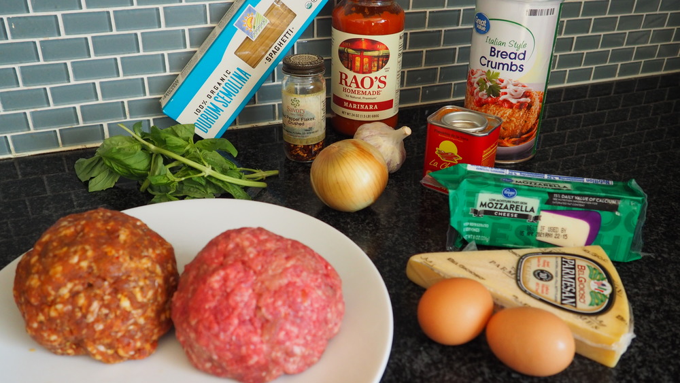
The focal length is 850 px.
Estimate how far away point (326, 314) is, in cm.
53.2
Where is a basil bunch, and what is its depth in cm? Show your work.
Position in the image: (168, 164)
Opposite edges: (77, 160), (277, 173)
Size in the image = √((277 − 77)² + (173 − 160)²) = 200 px
Real size ≈ 16.9 cm
Depth = focal length × real size / size in the image = 850 × 16.9 / 200 = 71.8 cm
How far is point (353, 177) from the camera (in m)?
0.695
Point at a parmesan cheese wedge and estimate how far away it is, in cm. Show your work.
Position in the image: (547, 288)
Opposite edges: (410, 258), (630, 317)
Size in the image = √((630 − 410)² + (317 − 258)²) = 228 px
Real size ≈ 15.8 cm
Depth = focal length × real size / size in the image = 850 × 15.8 / 228 = 58.9 cm
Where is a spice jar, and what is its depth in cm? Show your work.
Position in the image: (303, 107)
Opposite edges: (303, 54), (303, 161)
Size in the image = 161 − 54 = 107 px
Real size ≈ 9.7 cm
Depth = focal length × real size / size in the image = 850 × 9.7 / 107 = 77.1 cm
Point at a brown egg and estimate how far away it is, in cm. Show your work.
Position in the image: (531, 341)
Opposite edges: (487, 325), (573, 356)
Size in the image = √((573 − 487)² + (356 − 325)²) = 91 px
Real size ≈ 5.8 cm
Depth = focal length × real size / size in the image = 850 × 5.8 / 91 = 54.2 cm
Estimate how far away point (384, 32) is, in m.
0.771
